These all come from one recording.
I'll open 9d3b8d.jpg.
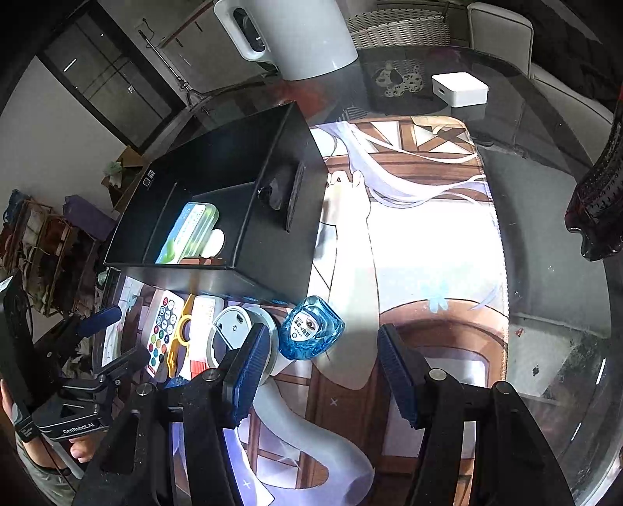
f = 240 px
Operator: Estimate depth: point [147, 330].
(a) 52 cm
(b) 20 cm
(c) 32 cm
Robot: b
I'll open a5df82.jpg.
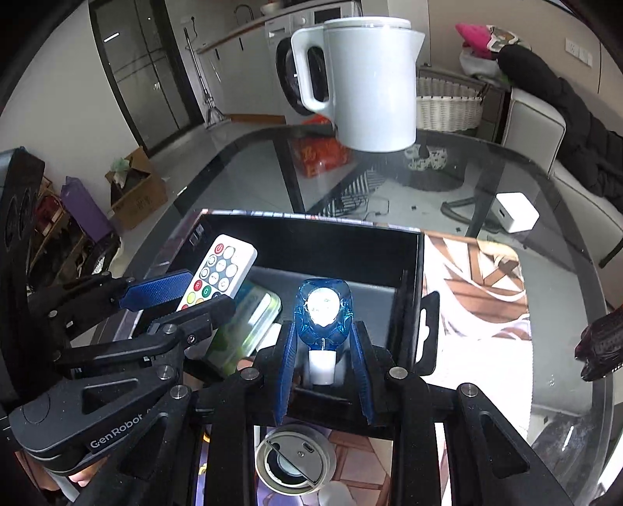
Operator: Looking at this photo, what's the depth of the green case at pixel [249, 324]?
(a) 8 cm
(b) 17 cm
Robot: b
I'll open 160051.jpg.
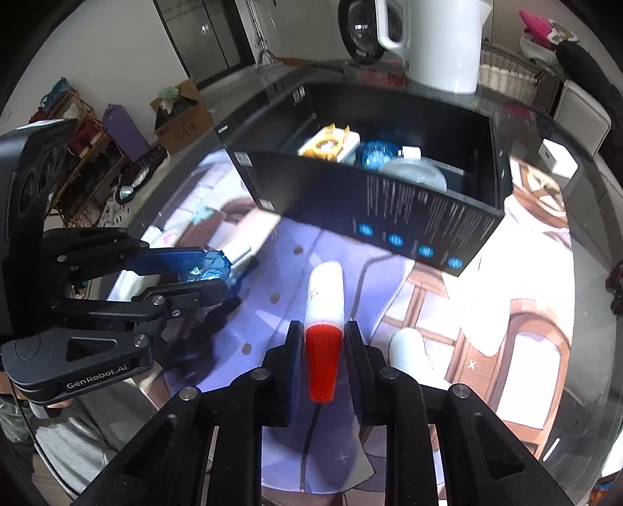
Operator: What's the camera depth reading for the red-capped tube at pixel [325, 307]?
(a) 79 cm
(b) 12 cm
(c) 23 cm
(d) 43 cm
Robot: b
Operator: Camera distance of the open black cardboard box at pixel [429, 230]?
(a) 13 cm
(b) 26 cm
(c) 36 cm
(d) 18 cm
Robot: a
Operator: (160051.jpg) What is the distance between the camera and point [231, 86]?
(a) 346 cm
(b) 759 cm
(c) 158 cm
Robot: c
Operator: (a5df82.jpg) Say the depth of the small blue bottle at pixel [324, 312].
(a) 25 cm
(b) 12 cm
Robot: b
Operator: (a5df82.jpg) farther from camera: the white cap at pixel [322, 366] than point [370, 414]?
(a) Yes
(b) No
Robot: a
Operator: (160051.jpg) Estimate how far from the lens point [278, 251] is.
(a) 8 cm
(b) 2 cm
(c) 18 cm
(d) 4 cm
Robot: c
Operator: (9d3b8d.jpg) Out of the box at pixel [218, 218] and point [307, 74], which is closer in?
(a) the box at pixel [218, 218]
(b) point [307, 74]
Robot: a
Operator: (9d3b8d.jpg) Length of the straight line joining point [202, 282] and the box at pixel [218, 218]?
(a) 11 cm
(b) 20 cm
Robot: a
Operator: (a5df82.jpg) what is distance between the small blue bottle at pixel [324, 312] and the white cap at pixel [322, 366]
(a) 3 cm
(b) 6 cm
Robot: a
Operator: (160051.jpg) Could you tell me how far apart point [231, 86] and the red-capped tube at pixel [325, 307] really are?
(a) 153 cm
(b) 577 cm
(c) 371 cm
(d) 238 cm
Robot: d
